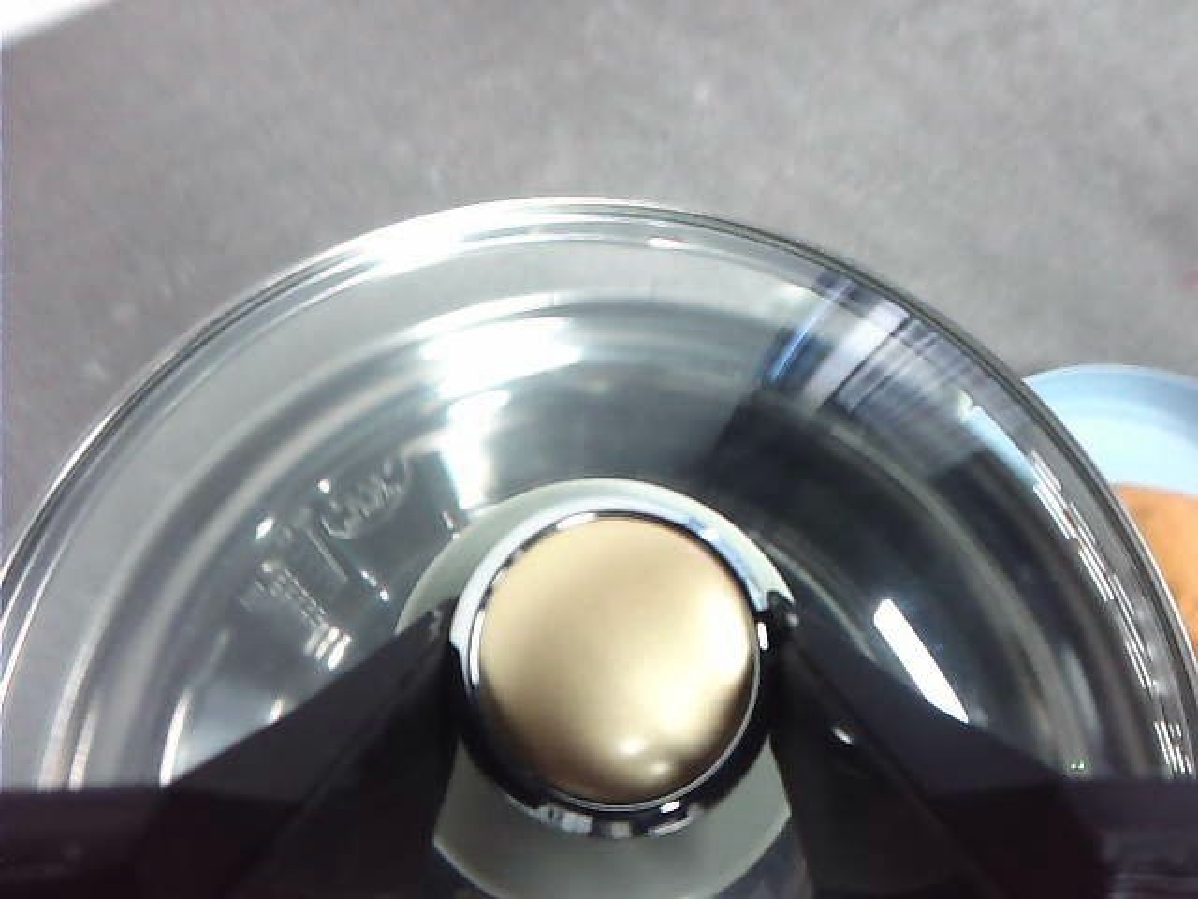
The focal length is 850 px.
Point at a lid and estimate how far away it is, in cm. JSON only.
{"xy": [259, 515], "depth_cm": 18.1}
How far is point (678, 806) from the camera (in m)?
0.103
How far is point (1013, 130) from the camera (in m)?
0.468
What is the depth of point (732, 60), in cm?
49.0
